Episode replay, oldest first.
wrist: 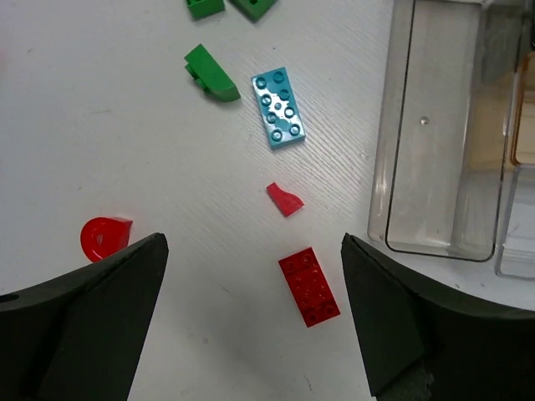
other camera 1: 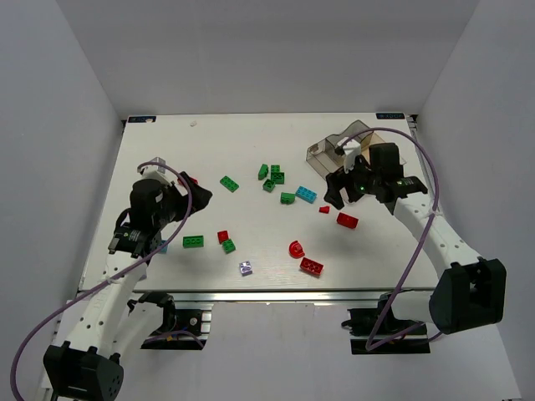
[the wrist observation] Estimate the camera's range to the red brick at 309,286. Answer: around 28.1 cm
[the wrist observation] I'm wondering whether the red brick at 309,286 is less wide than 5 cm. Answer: yep
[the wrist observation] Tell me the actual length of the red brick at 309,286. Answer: around 6.2 cm
